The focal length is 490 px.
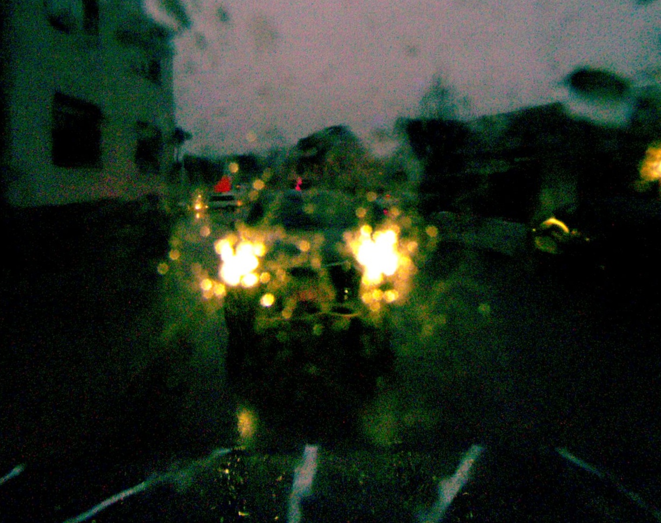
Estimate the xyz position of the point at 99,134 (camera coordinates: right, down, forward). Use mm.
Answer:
(-5386, -2907, 10814)

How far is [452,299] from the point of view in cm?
798

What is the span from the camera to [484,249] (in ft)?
48.8

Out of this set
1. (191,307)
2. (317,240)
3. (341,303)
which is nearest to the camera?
(341,303)

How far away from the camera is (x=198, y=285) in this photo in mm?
9411

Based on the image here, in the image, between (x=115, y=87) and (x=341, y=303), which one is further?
(x=115, y=87)

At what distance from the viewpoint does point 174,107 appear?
15.8 metres

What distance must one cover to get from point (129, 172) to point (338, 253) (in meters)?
9.50

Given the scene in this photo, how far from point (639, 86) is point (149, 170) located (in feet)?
157

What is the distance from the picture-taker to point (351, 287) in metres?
5.02

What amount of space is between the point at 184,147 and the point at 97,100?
4.62m

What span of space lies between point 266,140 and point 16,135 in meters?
38.9

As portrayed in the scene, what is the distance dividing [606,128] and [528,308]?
39312mm

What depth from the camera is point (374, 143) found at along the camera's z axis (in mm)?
73686

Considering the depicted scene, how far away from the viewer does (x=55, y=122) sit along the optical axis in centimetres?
948

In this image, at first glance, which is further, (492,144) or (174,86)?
(492,144)

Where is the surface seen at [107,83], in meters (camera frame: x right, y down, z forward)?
(-5.40, -4.23, 11.10)

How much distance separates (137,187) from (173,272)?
377 centimetres

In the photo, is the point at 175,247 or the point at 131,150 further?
the point at 175,247

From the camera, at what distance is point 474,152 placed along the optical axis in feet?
175

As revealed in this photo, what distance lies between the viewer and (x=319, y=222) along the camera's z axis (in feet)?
26.3

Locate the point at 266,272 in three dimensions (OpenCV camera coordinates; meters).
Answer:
(-0.67, 0.11, 4.99)

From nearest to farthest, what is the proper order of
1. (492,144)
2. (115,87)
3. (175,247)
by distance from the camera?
(115,87), (175,247), (492,144)
